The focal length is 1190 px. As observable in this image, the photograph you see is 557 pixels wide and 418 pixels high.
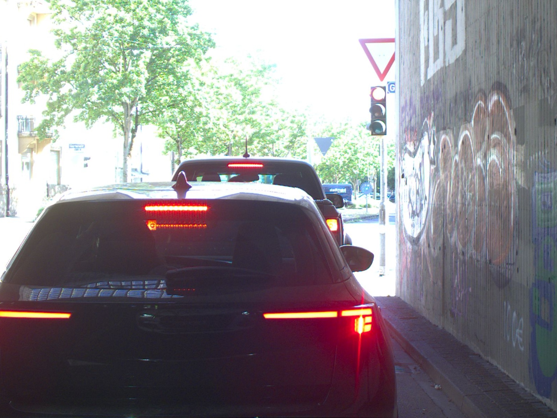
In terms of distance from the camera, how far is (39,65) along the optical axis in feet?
184

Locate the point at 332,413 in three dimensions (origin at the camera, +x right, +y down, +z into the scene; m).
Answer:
(0.20, 0.74, 4.36)

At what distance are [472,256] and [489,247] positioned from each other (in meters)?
0.85

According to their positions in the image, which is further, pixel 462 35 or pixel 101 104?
pixel 101 104

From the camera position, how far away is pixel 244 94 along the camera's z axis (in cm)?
6576

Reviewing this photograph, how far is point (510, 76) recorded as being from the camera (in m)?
9.07

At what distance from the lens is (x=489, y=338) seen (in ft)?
32.9

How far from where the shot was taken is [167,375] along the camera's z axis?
14.1 feet

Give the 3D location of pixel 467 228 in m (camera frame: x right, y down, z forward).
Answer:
(1.75, 0.18, 11.03)

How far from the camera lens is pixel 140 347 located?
4.33 meters

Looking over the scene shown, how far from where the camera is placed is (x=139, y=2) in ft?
180

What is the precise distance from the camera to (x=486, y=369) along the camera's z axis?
9.51 metres

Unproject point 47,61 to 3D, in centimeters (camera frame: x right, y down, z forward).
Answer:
(-1085, -689, 5620)

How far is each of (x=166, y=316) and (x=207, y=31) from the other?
53374 mm

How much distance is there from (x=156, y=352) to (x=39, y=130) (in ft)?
200

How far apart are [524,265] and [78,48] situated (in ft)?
205

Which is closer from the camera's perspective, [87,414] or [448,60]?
[87,414]

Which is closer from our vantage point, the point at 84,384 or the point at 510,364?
the point at 84,384

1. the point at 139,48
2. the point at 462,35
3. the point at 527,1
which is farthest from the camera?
the point at 139,48

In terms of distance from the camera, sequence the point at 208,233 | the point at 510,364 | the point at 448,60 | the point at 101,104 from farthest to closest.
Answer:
1. the point at 101,104
2. the point at 448,60
3. the point at 510,364
4. the point at 208,233

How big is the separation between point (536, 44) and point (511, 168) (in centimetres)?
120

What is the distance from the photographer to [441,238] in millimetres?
12739

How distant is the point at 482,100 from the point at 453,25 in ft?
6.21
